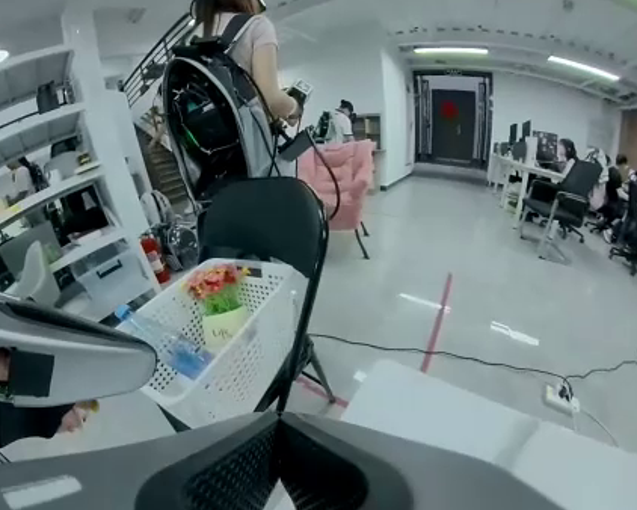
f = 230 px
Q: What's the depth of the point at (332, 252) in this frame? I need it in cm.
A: 196.0 cm
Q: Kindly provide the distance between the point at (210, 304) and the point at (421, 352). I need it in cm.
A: 96.1 cm
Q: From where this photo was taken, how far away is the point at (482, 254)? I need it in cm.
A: 184.4 cm
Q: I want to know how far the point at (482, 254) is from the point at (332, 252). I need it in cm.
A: 130.8 cm
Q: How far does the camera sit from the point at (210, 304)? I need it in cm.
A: 47.7 cm
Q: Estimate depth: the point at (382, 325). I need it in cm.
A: 116.0 cm
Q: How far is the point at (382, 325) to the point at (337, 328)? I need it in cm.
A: 24.1 cm
